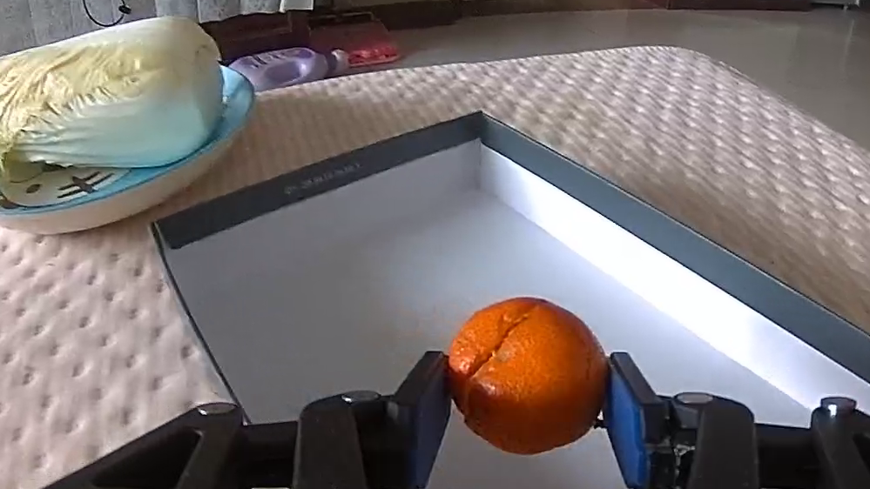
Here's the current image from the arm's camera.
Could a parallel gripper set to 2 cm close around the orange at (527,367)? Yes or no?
no

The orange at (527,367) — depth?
13.9 cm

